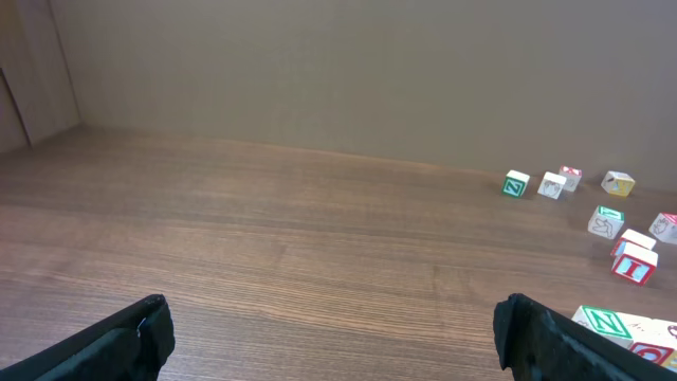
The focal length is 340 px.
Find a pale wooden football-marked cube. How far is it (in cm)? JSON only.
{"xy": [605, 223], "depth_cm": 45.3}
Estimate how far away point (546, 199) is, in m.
0.54
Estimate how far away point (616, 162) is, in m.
0.59
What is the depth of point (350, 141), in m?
0.62
